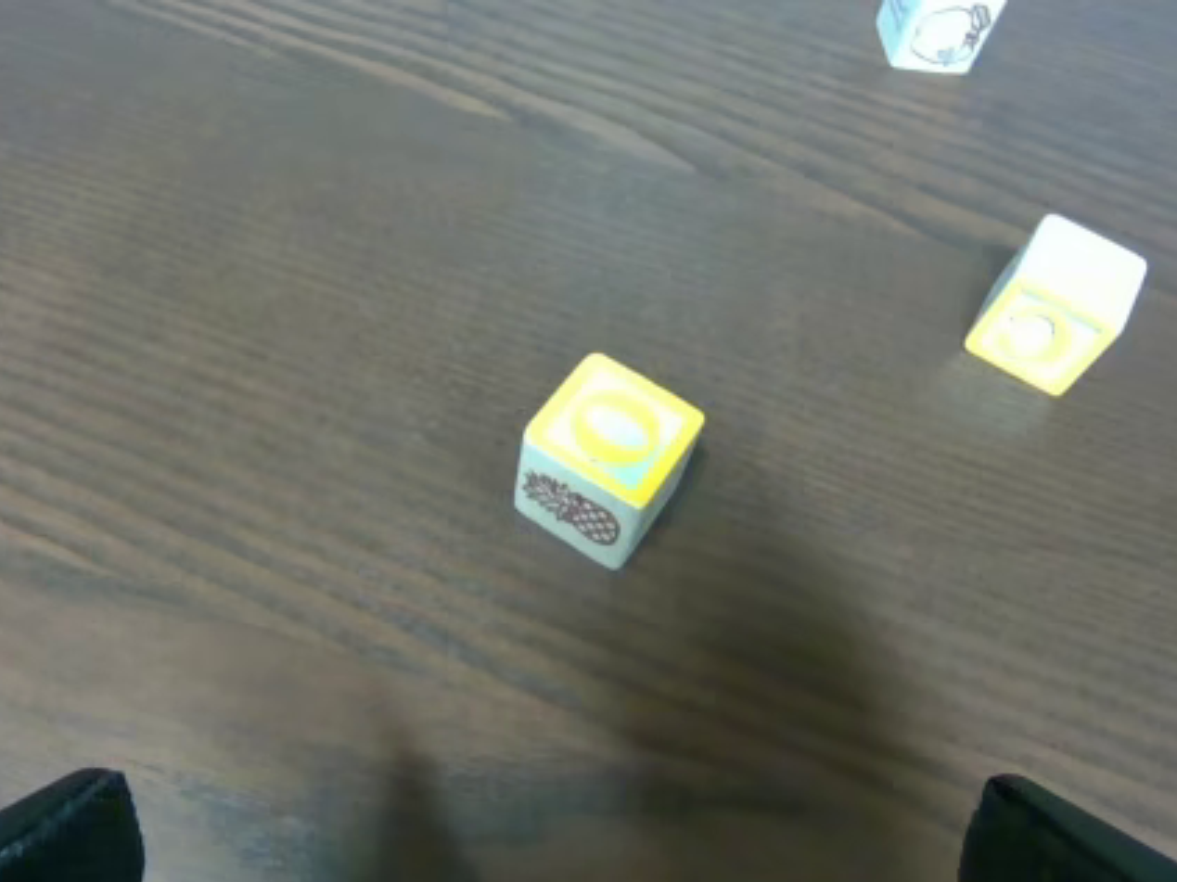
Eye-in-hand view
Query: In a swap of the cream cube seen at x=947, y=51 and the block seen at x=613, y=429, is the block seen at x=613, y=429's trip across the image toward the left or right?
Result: right
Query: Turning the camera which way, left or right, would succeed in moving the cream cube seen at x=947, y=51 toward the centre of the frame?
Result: right
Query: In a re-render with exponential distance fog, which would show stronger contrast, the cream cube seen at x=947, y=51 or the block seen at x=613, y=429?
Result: the block
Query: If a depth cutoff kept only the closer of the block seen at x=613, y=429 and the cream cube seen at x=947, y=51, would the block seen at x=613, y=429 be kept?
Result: yes
